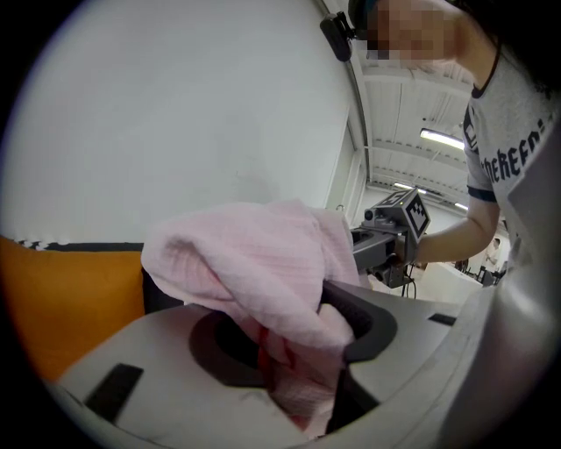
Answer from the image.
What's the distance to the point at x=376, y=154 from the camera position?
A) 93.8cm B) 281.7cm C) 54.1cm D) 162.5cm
B
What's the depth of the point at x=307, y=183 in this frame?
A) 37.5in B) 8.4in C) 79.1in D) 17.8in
A
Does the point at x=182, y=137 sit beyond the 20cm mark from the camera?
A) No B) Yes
B
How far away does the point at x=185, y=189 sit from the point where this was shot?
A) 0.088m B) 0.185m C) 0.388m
C
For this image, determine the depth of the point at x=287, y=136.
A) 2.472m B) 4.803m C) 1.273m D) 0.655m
D
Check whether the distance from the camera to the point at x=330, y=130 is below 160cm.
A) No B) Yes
B
